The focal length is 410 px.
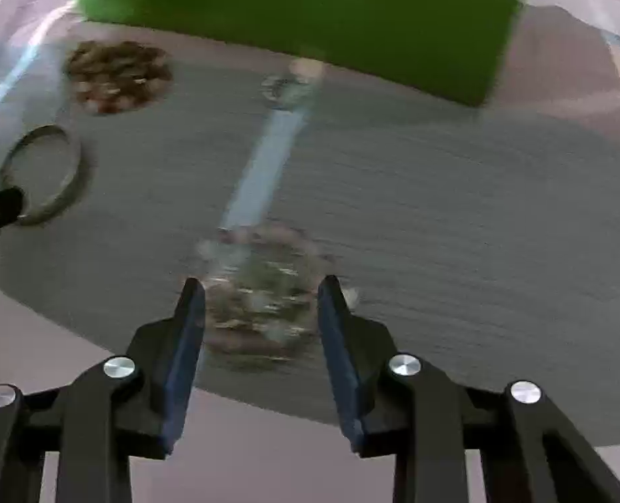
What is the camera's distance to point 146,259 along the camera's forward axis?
0.536ft

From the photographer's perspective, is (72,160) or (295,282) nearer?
(295,282)

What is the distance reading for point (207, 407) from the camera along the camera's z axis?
141mm

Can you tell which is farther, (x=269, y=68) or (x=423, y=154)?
(x=269, y=68)

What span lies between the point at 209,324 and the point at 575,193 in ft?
0.576

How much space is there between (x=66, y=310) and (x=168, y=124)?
10.3cm

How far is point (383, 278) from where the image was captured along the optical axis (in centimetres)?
15.8

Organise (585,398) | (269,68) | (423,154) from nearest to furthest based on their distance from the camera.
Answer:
(585,398) < (423,154) < (269,68)

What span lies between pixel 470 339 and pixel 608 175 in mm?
119

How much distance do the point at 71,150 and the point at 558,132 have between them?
0.258 meters

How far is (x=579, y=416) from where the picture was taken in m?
0.131

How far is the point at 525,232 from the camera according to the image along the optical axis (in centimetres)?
16.3

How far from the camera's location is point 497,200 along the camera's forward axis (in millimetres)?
169

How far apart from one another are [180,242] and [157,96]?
0.088 meters

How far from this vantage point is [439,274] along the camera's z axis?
158mm

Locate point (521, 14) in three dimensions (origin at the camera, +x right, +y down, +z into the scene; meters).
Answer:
(0.151, -0.152, 0.219)

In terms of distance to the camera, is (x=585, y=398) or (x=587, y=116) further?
(x=587, y=116)

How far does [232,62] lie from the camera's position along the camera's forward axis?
0.668ft

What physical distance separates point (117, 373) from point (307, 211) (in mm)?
110

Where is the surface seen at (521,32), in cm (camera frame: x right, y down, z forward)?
(14.1, -13.2, 21.1)

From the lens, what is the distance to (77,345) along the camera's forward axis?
0.149 metres

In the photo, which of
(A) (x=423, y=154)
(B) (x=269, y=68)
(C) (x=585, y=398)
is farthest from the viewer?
(B) (x=269, y=68)

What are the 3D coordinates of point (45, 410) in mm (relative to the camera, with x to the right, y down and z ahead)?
(-53, 36, 68)
